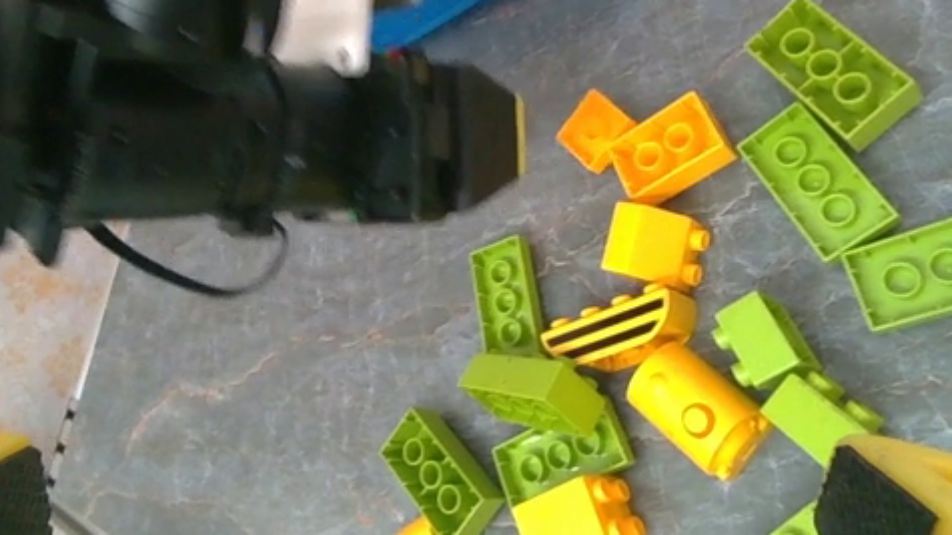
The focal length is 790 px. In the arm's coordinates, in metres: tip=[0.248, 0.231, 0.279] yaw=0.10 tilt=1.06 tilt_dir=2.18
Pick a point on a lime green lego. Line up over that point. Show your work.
Lime green lego: pixel (858, 93)
Where the gripper would land: (920, 502)
Error right in the image ≈ 0.014 m (measured in the arm's xy plane; from this camera angle, the point appears left of the landing spot)
Error up in the image ≈ 0.154 m
Image right, in the arm's axes = (cos(yaw), sin(yaw)) = (cos(0.10), sin(0.10)) = (0.995, 0.100)
Image up, in the arm's axes = (-sin(yaw), cos(yaw)) = (-0.100, 0.995)
Move = error right × image right + error up × image up = 0.014 × (0.995, 0.100) + 0.154 × (-0.100, 0.995) = (-0.001, 0.155) m
Goal = tip + move = (0.248, 0.231) + (-0.001, 0.155) = (0.247, 0.386) m
Length of the move = √((-0.001)² + 0.155²) = 0.155 m
Already lined up (within 0.02 m)? 0.155 ≥ 0.02, so no
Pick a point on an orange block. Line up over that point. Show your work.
Orange block: pixel (676, 147)
Where the gripper would land: (920, 502)
Error right in the image ≈ -0.061 m
Error up in the image ≈ 0.151 m
Image right, in the arm's axes = (cos(yaw), sin(yaw)) = (cos(0.10), sin(0.10)) = (0.995, 0.100)
Image up, in the arm's axes = (-sin(yaw), cos(yaw)) = (-0.100, 0.995)
Move = error right × image right + error up × image up = -0.061 × (0.995, 0.100) + 0.151 × (-0.100, 0.995) = (-0.076, 0.144) m
Goal = tip + move = (0.248, 0.231) + (-0.076, 0.144) = (0.172, 0.375) m
Length of the move = √((-0.076)² + 0.144²) = 0.163 m
Already lined up (within 0.02 m)? 0.163 ≥ 0.02, so no
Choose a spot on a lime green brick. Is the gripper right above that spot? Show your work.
Lime green brick: pixel (538, 393)
Where the gripper would land: (920, 502)
Error right in the image ≈ -0.122 m
Error up in the image ≈ 0.043 m
Image right, in the arm's axes = (cos(yaw), sin(yaw)) = (cos(0.10), sin(0.10)) = (0.995, 0.100)
Image up, in the arm's axes = (-sin(yaw), cos(yaw)) = (-0.100, 0.995)
Move = error right × image right + error up × image up = -0.122 × (0.995, 0.100) + 0.043 × (-0.100, 0.995) = (-0.126, 0.031) m
Goal = tip + move = (0.248, 0.231) + (-0.126, 0.031) = (0.122, 0.262) m
Length of the move = √((-0.126)² + 0.031²) = 0.130 m
Lined up (within 0.02 m)? 0.130 ≥ 0.02, so no
